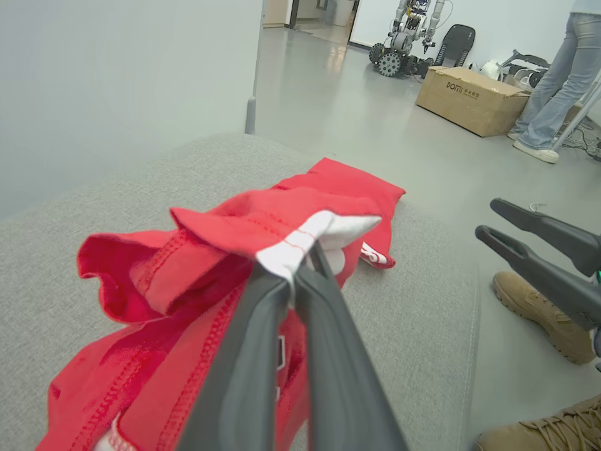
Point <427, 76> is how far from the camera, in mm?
Estimated at 2233 mm.
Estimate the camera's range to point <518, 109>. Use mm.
Looks like 2096 mm.
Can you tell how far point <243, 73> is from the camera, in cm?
Point <243, 73> sits about 100.2 cm away.
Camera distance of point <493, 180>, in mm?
1603 mm or so.
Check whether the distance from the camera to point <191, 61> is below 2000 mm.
Yes
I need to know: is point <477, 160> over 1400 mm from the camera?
Yes
